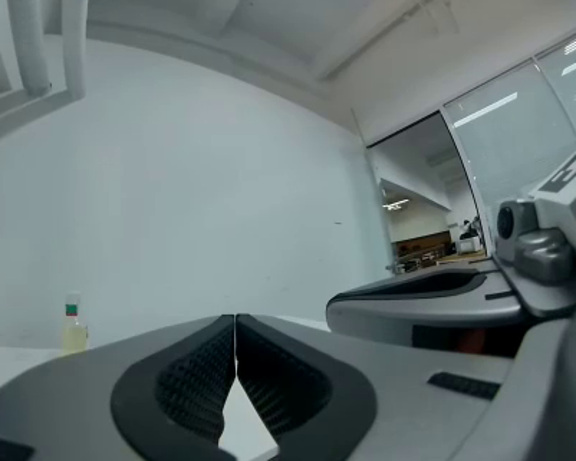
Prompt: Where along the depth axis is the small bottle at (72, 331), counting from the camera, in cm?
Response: 33.0 centimetres

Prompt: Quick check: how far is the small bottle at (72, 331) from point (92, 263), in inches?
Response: 16.9 inches

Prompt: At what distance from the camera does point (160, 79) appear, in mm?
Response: 962 millimetres

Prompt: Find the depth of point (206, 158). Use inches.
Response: 42.9 inches

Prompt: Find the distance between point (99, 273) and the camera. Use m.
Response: 0.656 metres

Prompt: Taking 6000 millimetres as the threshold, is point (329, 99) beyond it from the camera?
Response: no

